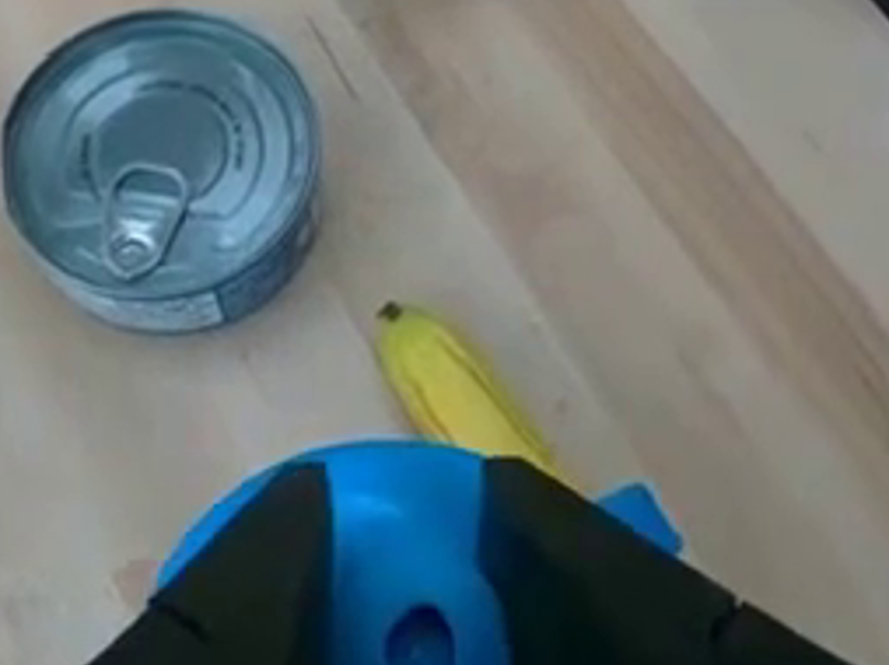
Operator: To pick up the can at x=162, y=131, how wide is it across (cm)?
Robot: Approx. 8.4 cm
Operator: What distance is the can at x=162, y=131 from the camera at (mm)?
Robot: Approx. 303 mm
